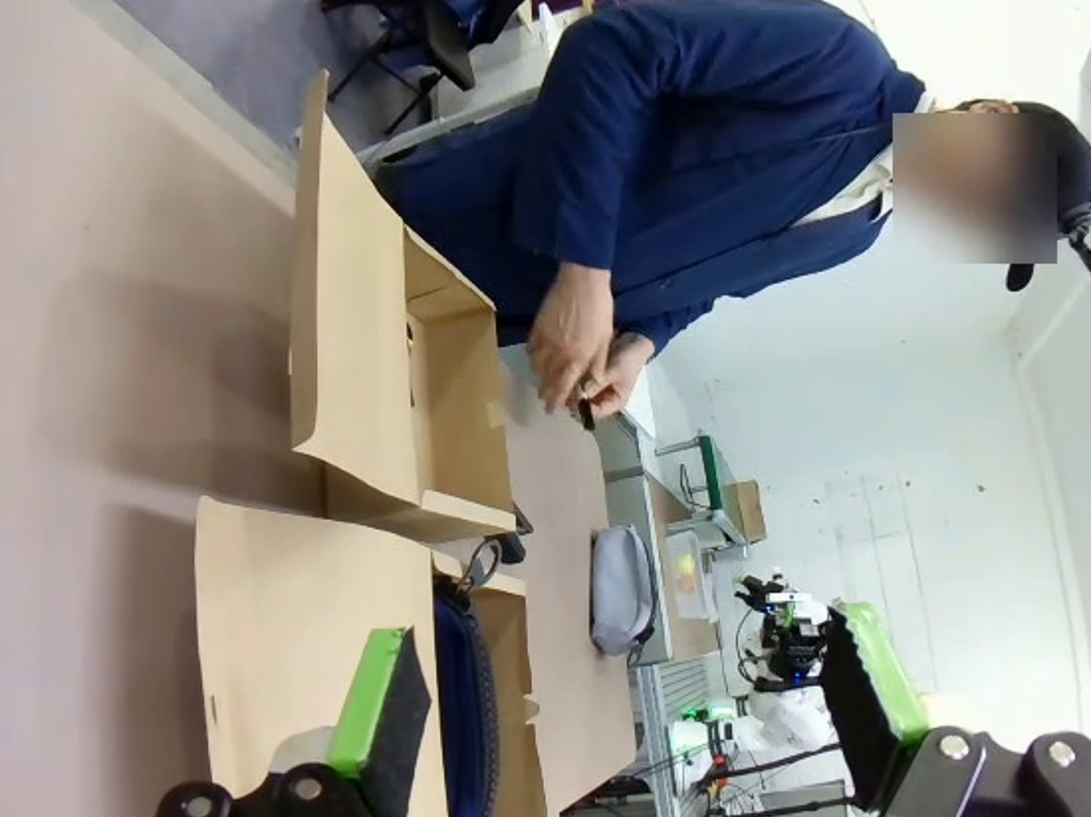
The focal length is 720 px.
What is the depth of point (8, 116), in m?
0.276
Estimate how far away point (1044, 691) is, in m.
2.964
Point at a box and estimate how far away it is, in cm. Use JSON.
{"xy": [397, 397], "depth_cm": 50.3}
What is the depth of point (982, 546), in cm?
331.6
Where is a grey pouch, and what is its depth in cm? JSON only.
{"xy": [625, 587], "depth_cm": 116.6}
